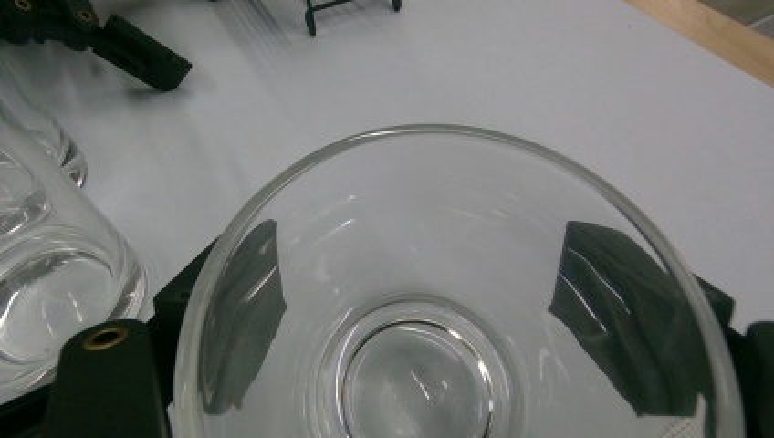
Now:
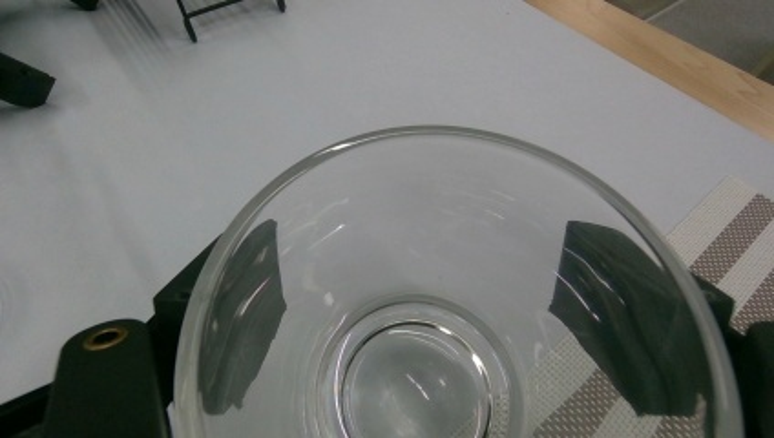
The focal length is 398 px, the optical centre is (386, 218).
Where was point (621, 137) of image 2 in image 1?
[764, 164]
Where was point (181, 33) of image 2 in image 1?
[300, 27]
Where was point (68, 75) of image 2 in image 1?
[197, 62]
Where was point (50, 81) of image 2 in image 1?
[187, 66]
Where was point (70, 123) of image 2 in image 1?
[200, 107]
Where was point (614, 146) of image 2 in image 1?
[756, 174]
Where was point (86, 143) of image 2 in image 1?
[216, 127]
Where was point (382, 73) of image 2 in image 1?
[500, 79]
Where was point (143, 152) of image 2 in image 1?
[269, 140]
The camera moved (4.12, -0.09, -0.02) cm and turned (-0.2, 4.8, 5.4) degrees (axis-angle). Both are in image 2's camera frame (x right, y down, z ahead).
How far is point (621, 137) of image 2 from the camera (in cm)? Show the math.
Match in image 1: (764, 164)
Lens distortion: small
Without the rotation = (764, 164) rotated by (0.2, -4.8, -5.4) degrees = (699, 135)
Disparity in x = 699 − 621 = 78 px
Pixels from centre = 699 − 386 = 313 px
Depth = (focal length × move right − pixels from centre × move ahead) / disparity = (398 × 4.12 − 313 × (-0.02)) / 78 = (1639.76 − (-6.26)) / 78 = 1646.02 / 78 = 21.1 cm
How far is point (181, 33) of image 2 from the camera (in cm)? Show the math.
Match in image 1: (300, 27)
Lens distortion: small
Without the rotation = (300, 27) rotated by (0.2, -4.8, -5.4) degrees = (246, 31)
Disparity in x = 246 − 181 = 65 px
Pixels from centre = 246 − 386 = -140 px
Depth = (focal length × move right − pixels from centre × move ahead) / disparity = (398 × 4.12 − (-140) × (-0.02)) / 65 = (1639.76 − 2.8) / 65 = 1636.96 / 65 = 25.2 cm
